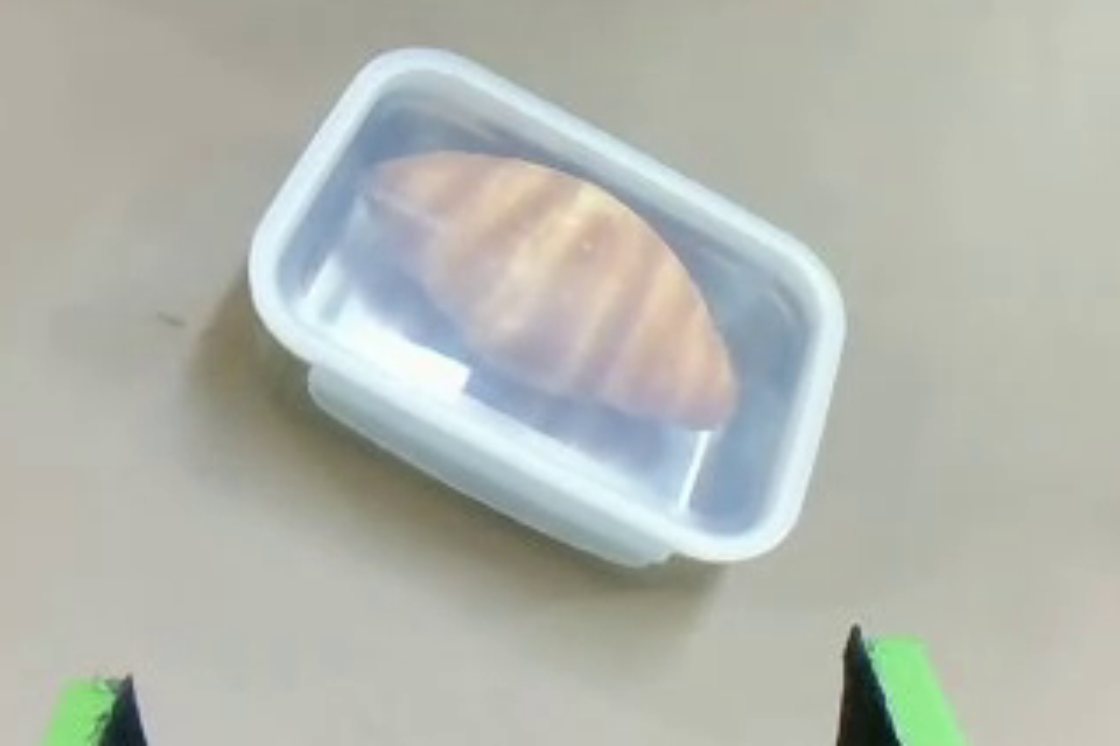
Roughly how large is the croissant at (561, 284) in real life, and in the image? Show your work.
Physical size ≈ 14.0 cm
Edges: (370, 189), (733, 371)
Size in the image = √((733 - 370)² + (371 - 189)²) = 406 px
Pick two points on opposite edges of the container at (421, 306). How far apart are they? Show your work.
Physical size ≈ 19.1 cm
Edges: (288, 180), (809, 460)
Size in the image = √((809 - 288)² + (460 - 180)²) = 591 px
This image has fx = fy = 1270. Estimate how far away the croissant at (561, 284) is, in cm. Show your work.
Depth = focal length × physical size / size in the image = 1270 × 14.0 / 406 = 43.8 cm
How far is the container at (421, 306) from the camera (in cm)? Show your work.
Depth = focal length × physical size / size in the image = 1270 × 19.1 / 591 = 41.0 cm
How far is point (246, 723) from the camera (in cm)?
36.6
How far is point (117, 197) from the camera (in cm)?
43.9
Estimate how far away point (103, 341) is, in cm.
41.2
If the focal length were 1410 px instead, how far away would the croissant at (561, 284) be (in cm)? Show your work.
Depth = focal length × physical size / size in the image = 1410 × 14.0 / 406 = 48.6 cm
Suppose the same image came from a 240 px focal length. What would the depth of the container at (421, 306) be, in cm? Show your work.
Depth = focal length × physical size / size in the image = 240 × 19.1 / 591 = 7.8 cm
